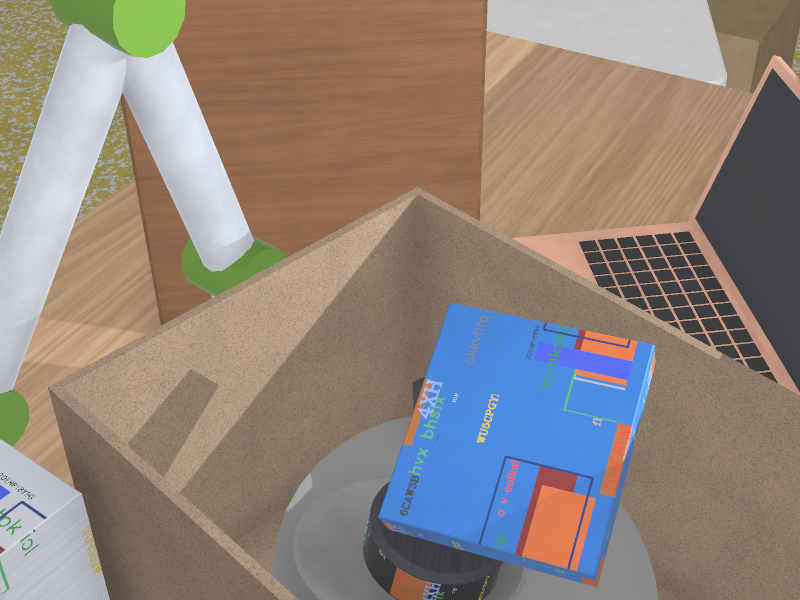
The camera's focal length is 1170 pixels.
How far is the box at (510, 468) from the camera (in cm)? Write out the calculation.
True size ≈ 13.8 cm
Edge pixels: (486, 556), (551, 324)
Size in the image = √((551 - 486)² + (556 - 324)²) = 241 px
Depth = focal length × true size / size in the image = 1170 × 13.8 / 241 = 67.0 cm
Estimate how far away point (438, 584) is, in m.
0.663
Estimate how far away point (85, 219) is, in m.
1.205
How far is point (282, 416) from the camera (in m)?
0.837
